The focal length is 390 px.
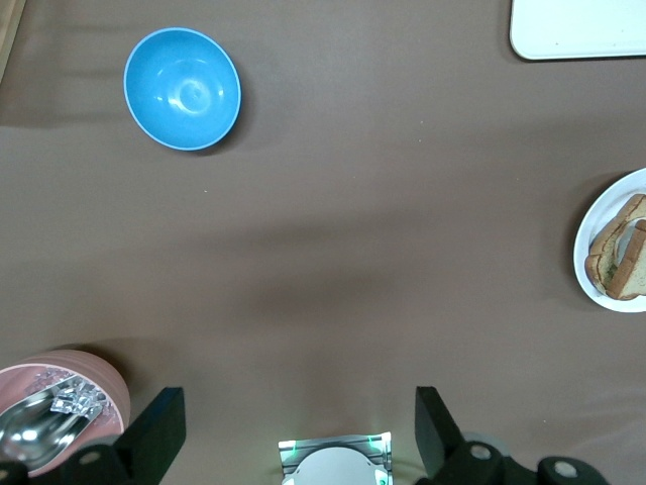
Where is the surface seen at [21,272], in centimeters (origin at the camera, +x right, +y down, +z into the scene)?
(-44.1, 3.7, 56.1)

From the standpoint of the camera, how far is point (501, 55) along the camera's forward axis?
1.686 feet

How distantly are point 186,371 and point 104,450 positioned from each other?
0.556m

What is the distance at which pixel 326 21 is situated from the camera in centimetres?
49.2

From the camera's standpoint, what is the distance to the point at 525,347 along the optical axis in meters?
0.639

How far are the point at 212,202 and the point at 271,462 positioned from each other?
462 millimetres

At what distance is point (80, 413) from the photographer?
23.35 inches

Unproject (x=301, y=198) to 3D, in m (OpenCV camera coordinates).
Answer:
(-0.035, -0.068, 0.552)

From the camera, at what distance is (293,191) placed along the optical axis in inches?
21.61

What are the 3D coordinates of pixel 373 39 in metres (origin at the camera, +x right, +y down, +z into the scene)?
(0.062, -0.266, 0.500)

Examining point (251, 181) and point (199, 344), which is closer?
point (251, 181)

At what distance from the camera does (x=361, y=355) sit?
628 millimetres

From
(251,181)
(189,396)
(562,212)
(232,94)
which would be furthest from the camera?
(189,396)

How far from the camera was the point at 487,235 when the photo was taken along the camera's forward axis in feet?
1.911

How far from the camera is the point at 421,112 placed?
52.9cm

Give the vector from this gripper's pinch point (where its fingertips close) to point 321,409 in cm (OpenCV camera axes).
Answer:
(0.2, 21.1, 49.0)

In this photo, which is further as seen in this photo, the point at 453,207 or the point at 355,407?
the point at 355,407

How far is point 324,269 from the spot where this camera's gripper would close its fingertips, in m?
0.421

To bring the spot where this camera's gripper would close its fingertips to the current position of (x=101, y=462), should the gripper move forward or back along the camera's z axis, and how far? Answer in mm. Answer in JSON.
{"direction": "back", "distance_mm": 63}

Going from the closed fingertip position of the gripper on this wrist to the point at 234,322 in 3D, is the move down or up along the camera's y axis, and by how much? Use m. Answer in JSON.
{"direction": "down", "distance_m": 0.054}

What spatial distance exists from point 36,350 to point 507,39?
81.2 centimetres

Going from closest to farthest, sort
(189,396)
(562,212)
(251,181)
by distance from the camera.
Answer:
(251,181)
(562,212)
(189,396)

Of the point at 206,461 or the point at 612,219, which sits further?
the point at 206,461

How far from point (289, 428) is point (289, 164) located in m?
0.440

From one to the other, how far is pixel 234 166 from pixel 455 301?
389 mm

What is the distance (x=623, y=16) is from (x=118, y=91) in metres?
0.664

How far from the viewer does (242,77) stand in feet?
1.655
